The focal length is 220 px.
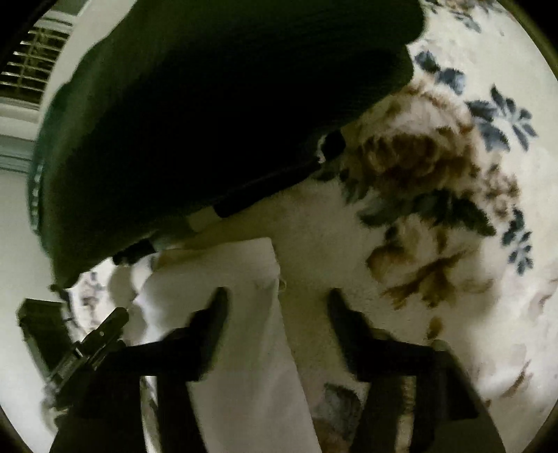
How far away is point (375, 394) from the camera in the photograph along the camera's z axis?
0.051 metres

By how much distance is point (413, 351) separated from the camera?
62 millimetres

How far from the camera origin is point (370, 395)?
0.172ft

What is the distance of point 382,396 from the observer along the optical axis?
0.049 metres

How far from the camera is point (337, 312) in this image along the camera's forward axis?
101 millimetres
